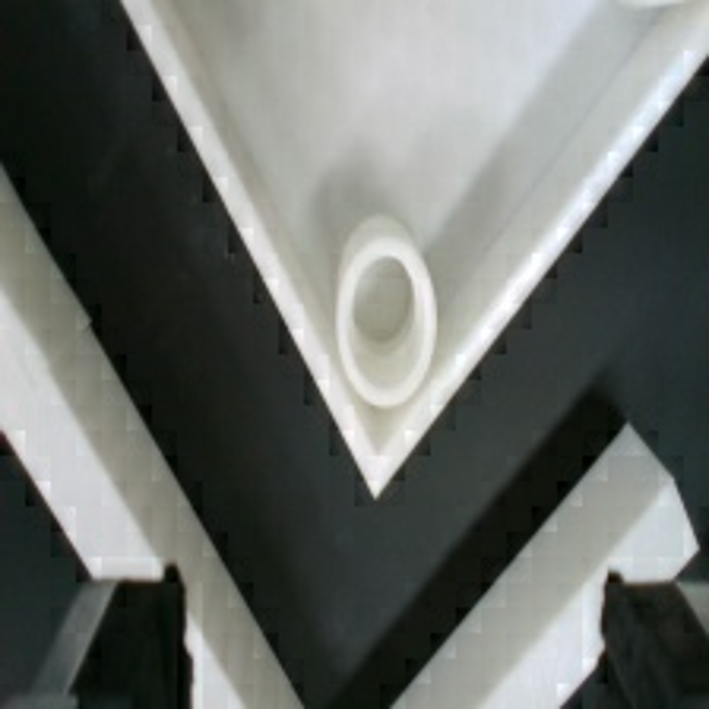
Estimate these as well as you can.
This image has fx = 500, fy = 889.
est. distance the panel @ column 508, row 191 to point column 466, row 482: 6.7 centimeters
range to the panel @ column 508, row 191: 18.3 centimeters
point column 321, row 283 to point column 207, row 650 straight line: 8.5 centimeters
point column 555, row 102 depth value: 17.9 centimeters
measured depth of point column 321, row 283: 18.5 centimeters
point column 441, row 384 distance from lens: 16.6 centimeters
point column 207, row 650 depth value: 18.0 centimeters
